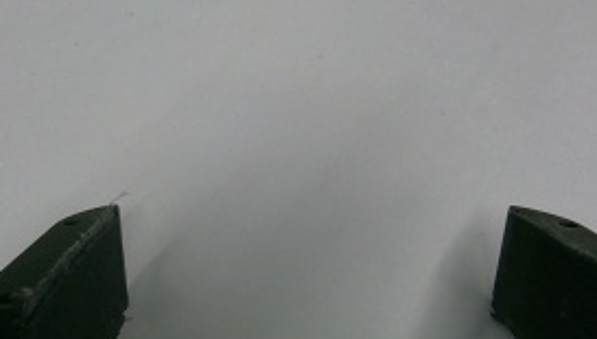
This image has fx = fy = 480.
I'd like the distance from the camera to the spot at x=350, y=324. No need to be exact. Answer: The camera is 0.10 m from the spot at x=350, y=324.
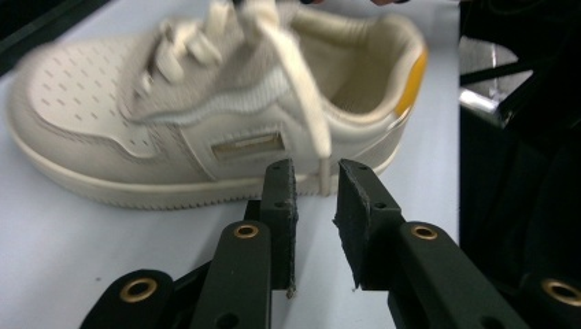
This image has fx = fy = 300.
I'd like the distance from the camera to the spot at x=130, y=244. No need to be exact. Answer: The camera is 0.12 m from the spot at x=130, y=244.
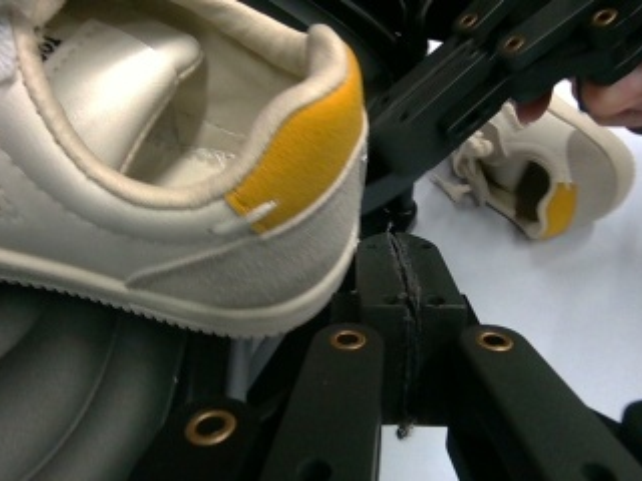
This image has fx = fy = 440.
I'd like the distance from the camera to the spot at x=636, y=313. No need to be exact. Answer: The camera is 0.23 m from the spot at x=636, y=313.
